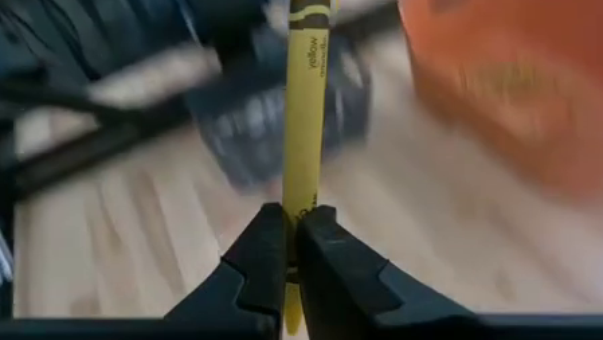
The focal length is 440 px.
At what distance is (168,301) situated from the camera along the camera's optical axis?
16.92 inches

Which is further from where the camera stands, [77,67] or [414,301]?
[77,67]

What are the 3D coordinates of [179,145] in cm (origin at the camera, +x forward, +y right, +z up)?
(57.6, -16.6, 3.3)

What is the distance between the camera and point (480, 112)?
1.440ft

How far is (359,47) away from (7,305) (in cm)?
56.0

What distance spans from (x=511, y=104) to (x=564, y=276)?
8.30 inches

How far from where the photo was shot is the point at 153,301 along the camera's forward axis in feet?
1.418

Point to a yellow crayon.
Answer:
[305, 105]

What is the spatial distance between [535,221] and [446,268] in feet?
0.318

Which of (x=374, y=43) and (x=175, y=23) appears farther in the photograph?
(x=175, y=23)

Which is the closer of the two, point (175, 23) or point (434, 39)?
point (434, 39)

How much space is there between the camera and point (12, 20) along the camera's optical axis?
55.42 inches

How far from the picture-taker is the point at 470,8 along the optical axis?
55.7 cm

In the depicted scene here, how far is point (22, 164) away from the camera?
57.5cm

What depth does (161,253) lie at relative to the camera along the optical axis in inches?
18.44

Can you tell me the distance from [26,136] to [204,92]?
0.338 meters

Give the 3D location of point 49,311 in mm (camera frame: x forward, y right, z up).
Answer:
(441, -268, -150)

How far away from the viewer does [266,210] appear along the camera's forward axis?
103mm
